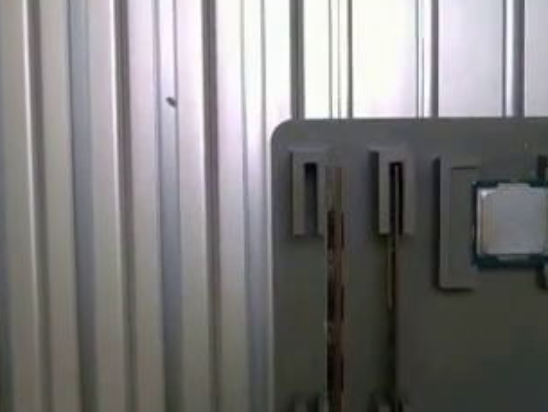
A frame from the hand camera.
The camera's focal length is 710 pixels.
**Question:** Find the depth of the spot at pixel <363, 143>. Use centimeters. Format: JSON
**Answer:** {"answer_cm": 31.6}

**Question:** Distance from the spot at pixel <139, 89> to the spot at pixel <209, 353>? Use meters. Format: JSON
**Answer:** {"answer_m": 0.125}

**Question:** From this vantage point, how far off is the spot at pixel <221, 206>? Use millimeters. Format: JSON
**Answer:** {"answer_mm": 325}

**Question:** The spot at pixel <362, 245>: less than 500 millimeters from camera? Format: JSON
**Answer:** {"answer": true}

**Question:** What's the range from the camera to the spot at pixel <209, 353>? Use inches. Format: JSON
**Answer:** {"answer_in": 12.9}

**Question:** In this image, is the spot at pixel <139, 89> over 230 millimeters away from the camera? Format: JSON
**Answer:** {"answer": true}

